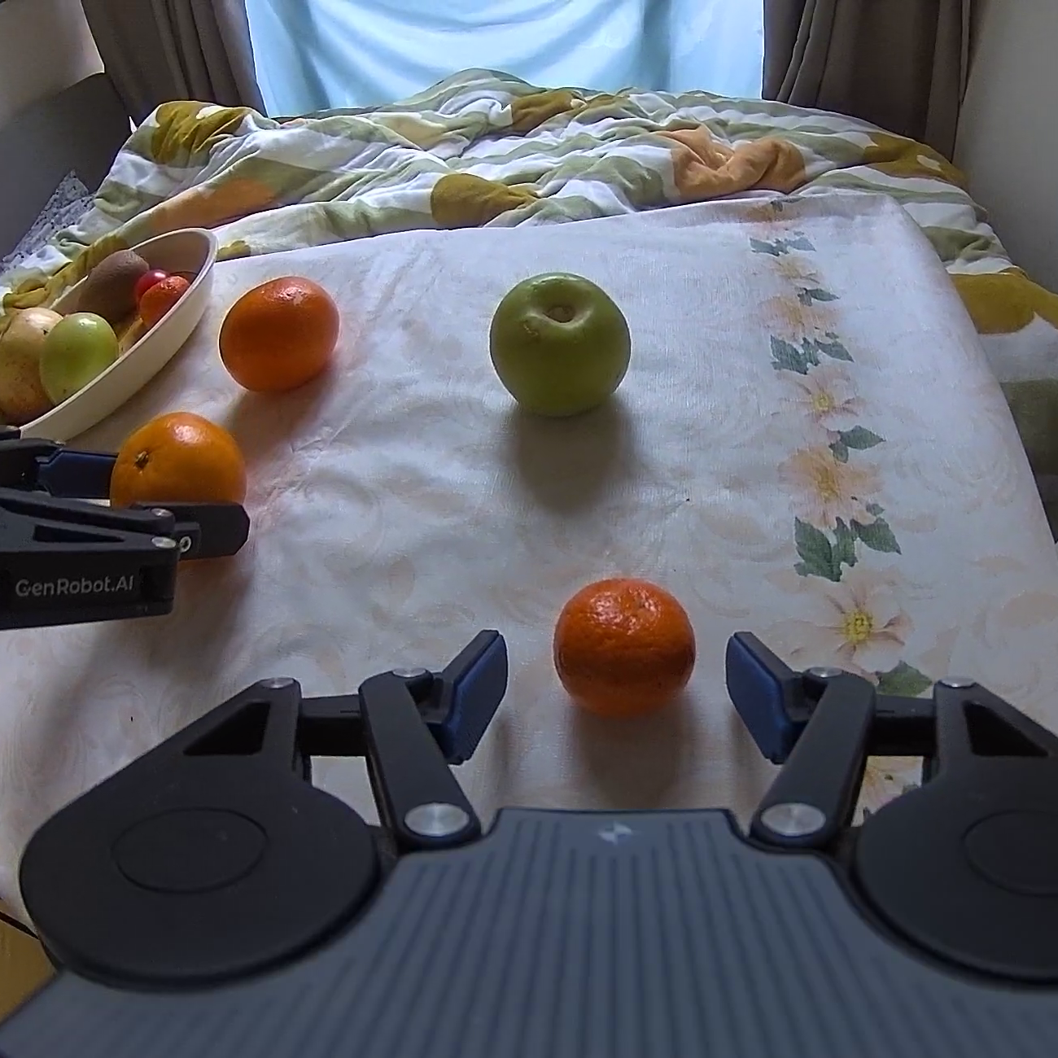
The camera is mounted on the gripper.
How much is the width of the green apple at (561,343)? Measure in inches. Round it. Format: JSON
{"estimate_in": 2}
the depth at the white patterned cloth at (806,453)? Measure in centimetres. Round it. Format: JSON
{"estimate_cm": 21}
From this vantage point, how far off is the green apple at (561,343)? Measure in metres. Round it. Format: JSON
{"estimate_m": 0.19}
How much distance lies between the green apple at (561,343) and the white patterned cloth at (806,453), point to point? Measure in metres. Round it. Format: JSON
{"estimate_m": 0.09}
